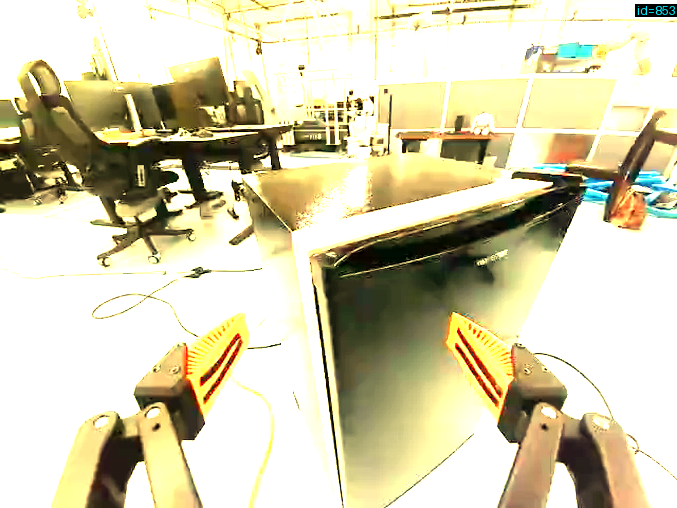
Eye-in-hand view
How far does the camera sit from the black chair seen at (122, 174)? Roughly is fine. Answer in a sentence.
The camera is separated from the black chair seen at (122, 174) by 5ft.

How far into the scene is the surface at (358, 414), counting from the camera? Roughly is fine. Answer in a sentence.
The estimated depth of the surface at (358, 414) from the camera is 1ft.

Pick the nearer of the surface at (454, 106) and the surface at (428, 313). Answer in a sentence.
In the comparison between the surface at (454, 106) and the surface at (428, 313), the closer to the camera is the surface at (428, 313).

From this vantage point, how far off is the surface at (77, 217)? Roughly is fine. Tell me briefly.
The camera is separated from the surface at (77, 217) by 9ft.

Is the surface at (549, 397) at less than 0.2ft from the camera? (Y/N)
N

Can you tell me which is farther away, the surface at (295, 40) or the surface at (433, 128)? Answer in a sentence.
Comparing the surface at (295, 40) with the surface at (433, 128), the object at greater depth is the surface at (295, 40).

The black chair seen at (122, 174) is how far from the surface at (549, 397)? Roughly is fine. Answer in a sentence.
Between the surface at (549, 397) and the black chair seen at (122, 174), the distance is 7ft.

